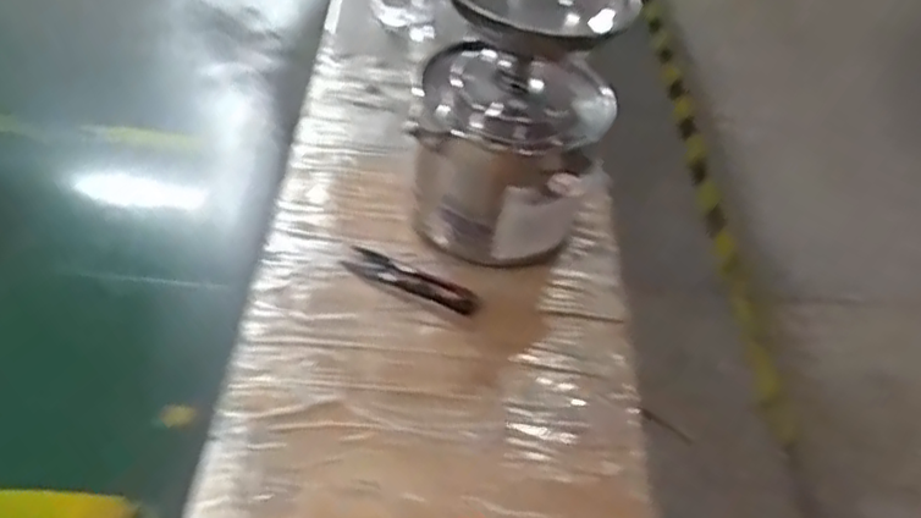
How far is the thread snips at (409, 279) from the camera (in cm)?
56.9
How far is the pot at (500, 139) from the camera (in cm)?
58.0
